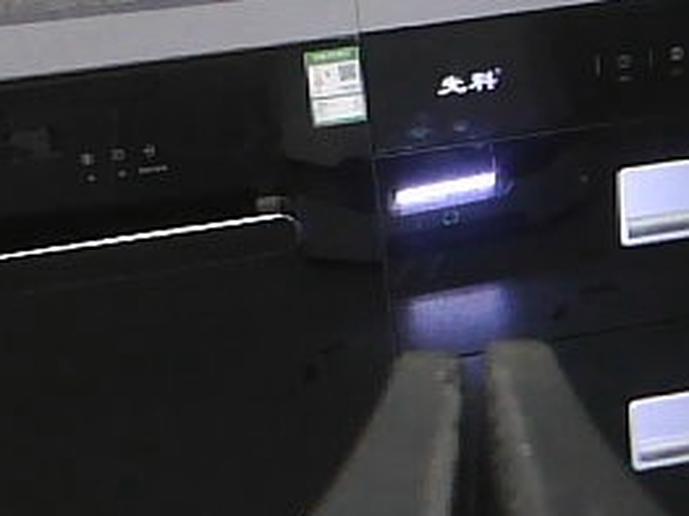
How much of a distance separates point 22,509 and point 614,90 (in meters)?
0.634

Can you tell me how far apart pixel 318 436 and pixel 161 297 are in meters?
0.200

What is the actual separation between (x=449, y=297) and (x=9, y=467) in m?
0.406

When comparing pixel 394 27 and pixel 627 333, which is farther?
pixel 627 333

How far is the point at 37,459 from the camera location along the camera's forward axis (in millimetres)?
1190

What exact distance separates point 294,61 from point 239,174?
0.108 meters

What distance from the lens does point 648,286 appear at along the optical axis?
118.6cm

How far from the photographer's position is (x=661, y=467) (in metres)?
1.289

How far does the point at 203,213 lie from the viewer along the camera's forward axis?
1.109 m

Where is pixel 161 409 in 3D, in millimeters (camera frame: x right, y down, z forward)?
(-157, 130, 1182)

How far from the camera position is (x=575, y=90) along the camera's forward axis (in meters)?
1.091

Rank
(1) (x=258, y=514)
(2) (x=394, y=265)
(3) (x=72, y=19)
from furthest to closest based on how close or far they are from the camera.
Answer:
(1) (x=258, y=514) → (2) (x=394, y=265) → (3) (x=72, y=19)

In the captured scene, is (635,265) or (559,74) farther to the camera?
(635,265)

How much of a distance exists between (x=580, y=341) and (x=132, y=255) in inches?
16.25

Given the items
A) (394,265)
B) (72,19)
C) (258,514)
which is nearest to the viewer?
(72,19)

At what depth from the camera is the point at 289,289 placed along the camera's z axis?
3.751ft

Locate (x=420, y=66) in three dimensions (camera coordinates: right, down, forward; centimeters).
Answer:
(6.2, -15.8, 106.9)

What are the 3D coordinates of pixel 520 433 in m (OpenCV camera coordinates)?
(0.011, 0.011, 0.084)

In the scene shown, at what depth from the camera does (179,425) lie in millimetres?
1191

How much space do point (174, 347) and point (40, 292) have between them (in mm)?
121

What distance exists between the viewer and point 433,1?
1045 millimetres

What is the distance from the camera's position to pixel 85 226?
110.4 cm

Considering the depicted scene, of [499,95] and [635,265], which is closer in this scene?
[499,95]
